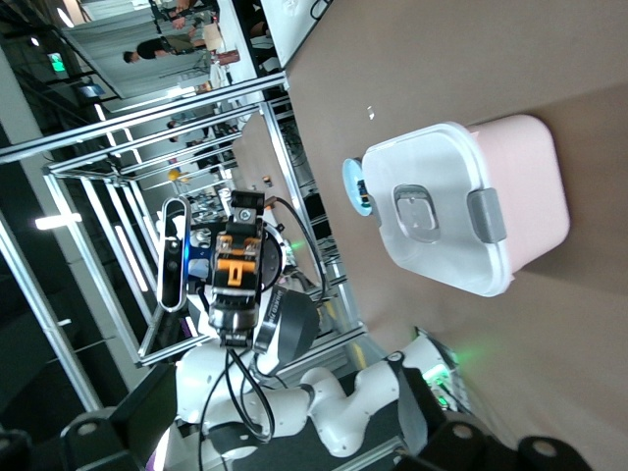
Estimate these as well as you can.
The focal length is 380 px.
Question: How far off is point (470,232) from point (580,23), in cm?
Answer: ~25.8 cm

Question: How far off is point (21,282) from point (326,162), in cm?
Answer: ~121.0 cm

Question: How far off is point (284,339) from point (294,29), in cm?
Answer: ~110.6 cm

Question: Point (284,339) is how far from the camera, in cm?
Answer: It's about 45.7 cm away.

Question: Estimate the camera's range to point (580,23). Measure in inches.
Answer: Its depth is about 16.4 in.

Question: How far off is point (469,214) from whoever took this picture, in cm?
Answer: It's about 48.1 cm away.

